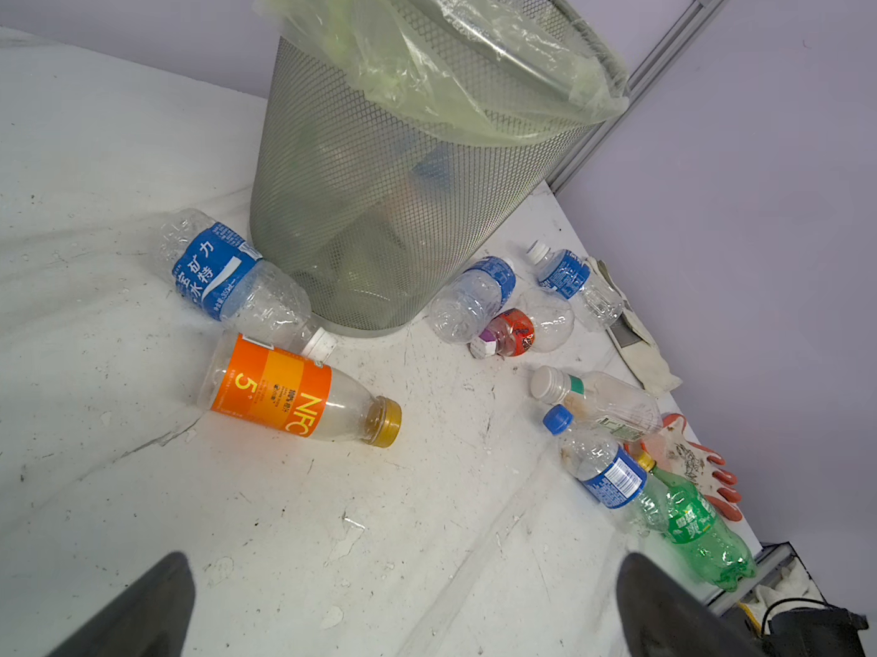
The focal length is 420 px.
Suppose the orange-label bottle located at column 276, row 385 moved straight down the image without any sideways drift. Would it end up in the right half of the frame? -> No.
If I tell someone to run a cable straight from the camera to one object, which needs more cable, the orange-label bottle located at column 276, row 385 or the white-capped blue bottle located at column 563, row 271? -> The white-capped blue bottle.
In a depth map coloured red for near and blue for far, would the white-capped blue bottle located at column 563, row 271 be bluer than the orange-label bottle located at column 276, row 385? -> Yes.
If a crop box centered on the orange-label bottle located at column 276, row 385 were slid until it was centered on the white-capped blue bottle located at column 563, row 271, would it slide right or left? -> Right.
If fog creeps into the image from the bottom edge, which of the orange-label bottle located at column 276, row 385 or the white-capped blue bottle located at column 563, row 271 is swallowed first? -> The orange-label bottle.
